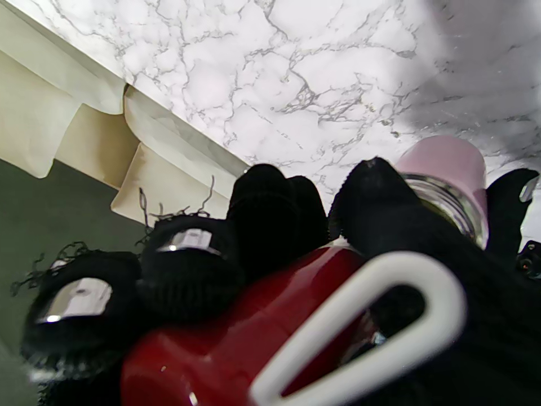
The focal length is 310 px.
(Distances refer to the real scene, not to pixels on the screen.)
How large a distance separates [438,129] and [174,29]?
0.306m

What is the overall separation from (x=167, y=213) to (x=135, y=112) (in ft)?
0.711

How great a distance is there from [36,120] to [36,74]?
71mm

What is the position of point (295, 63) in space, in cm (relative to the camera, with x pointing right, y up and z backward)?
(2.4, 14.3, -32.1)

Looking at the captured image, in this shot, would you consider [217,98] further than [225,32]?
Yes

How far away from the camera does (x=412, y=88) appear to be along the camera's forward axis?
1.018 ft

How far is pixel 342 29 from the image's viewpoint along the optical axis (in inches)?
10.64

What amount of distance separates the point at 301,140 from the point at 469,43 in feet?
0.780

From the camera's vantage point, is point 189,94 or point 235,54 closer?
point 235,54

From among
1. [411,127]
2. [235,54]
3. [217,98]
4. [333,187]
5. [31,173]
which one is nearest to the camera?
[235,54]

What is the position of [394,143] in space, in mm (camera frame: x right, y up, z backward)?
(156, 75, -404)

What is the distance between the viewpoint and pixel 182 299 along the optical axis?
0.079m

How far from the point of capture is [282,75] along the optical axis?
0.342m

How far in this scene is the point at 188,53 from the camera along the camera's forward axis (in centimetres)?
34.7

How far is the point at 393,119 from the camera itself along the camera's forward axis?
36.0cm

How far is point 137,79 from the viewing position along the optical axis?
423 millimetres

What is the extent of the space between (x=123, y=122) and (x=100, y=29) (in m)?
0.250

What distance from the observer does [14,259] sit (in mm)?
438

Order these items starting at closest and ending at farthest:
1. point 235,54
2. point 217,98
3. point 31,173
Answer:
point 235,54 → point 217,98 → point 31,173

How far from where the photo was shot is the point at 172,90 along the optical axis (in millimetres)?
428

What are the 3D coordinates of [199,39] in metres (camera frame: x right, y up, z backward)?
(-0.075, 0.173, -0.322)

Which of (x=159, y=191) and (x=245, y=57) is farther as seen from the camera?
(x=159, y=191)

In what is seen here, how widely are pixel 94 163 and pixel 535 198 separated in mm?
681
